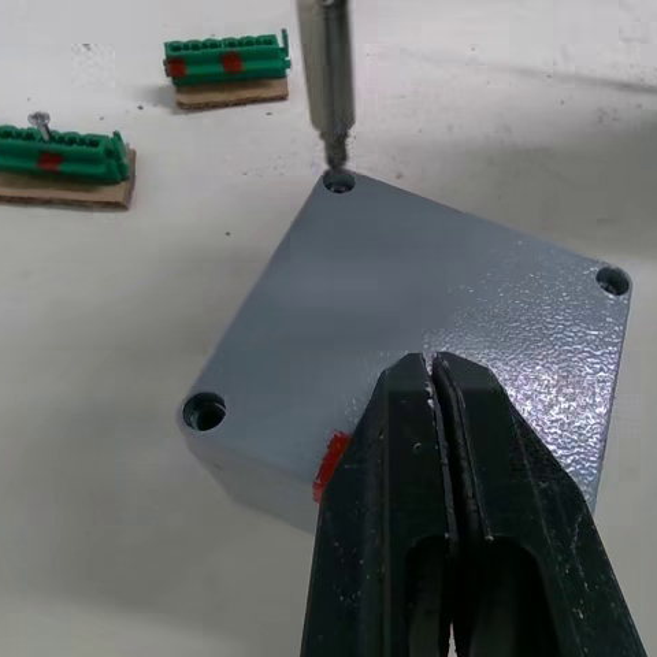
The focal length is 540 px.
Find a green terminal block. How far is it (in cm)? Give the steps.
Location: (236, 58)
Endpoints: (164, 66), (288, 52)
Span in pixels = sqrt((288 - 164)**2 + (66 - 52)**2) = 125 px
Actual span ~ 4.8 cm
Depth = focal length * actual span / span in pixels = 540 * 4.8 / 125 = 20.7 cm
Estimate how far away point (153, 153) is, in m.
0.20
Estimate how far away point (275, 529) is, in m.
0.14
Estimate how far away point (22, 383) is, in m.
0.16
